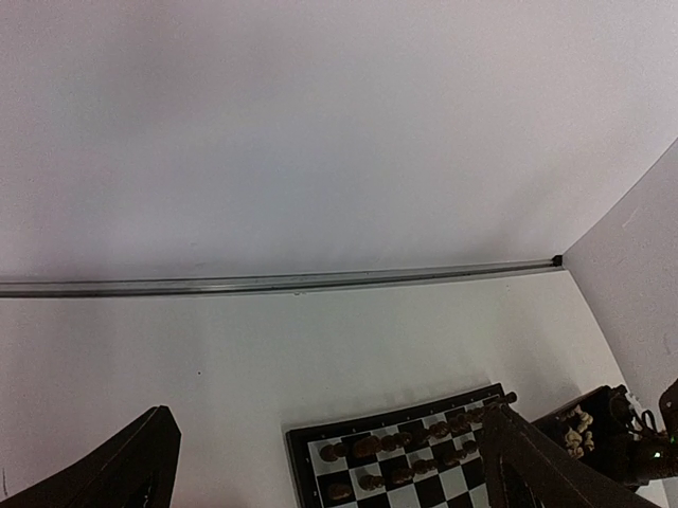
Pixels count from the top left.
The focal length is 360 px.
How far does the hand need to go straight ahead to be even with the board seen at (450,487) (cm)? -> 10.6 centimetres
By how much, and which way, is the board seen at (450,487) off to the side of the gripper (cm)? -> 12.5 centimetres right
How much should the hand move up or down, in its own frame, to line up with the board seen at (450,487) (cm)? -> 26.3 centimetres down
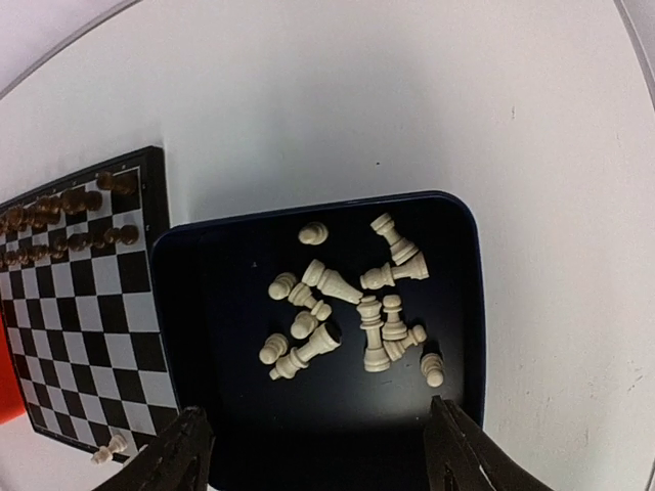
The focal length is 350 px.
How far does the hand need to go straight ahead to be even with the board seen at (78,311) (cm)? -> 15.0 centimetres
By how much, and which way, is the dark blue tray seen at (340,427) off to the side of the gripper (cm)? -> 1.6 centimetres right
How much should the hand move up or down, in its own frame, to line up with the dark blue tray seen at (340,427) (cm)? -> 13.5 centimetres down
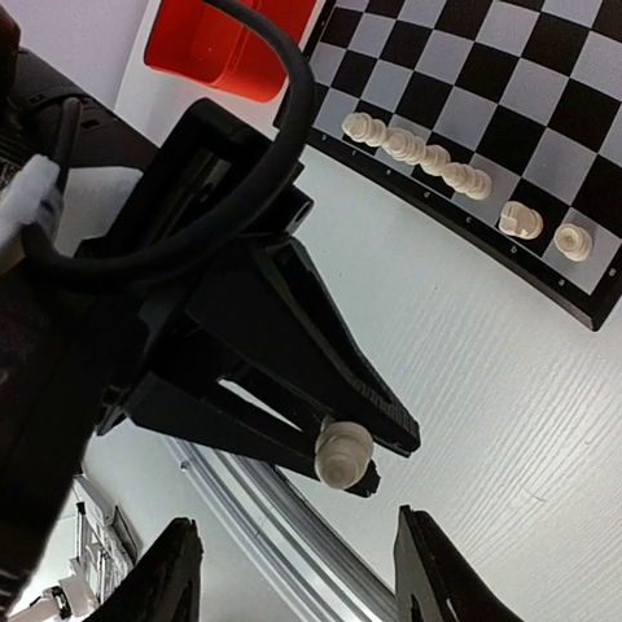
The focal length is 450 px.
How far does the hand need to go straight ahead to be even with the board seen at (582,103) (cm)? -> 14.8 centimetres
By how much, and which way, is the board seen at (582,103) off to the side of the gripper (cm)? -> 14.8 centimetres right
How much should the hand move up or down, in its own frame, to line up with the board seen at (582,103) (cm)? -> 10.4 centimetres up
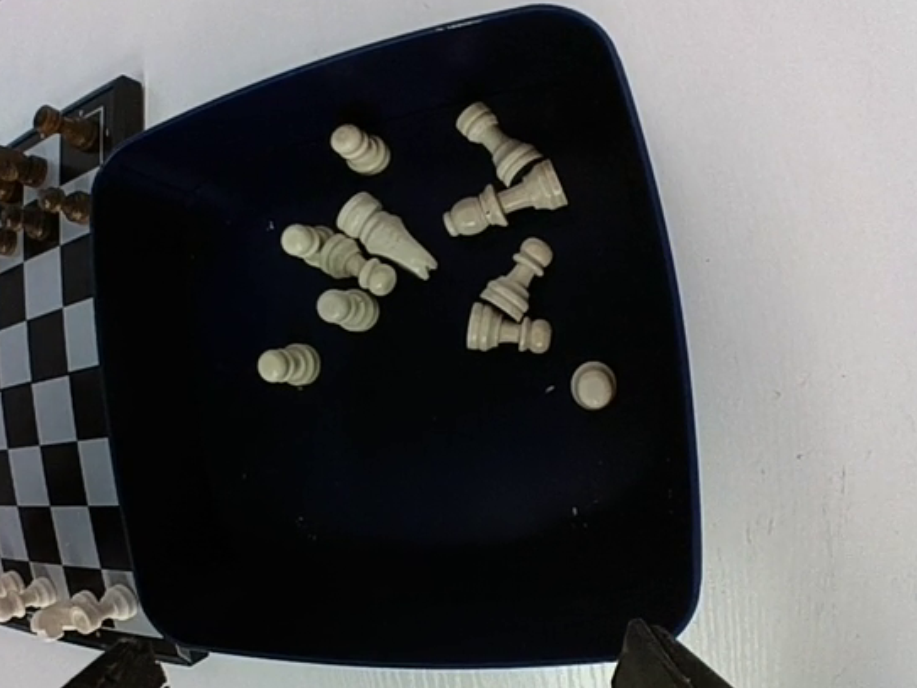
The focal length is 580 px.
How far does the hand need to go straight ahead to be even with the dark blue tray seen at (424,507) (cm)? -> 10.6 centimetres
By how much, and which way, is the dark blue tray seen at (424,507) off to the side of the gripper (cm)? -> 1.4 centimetres right
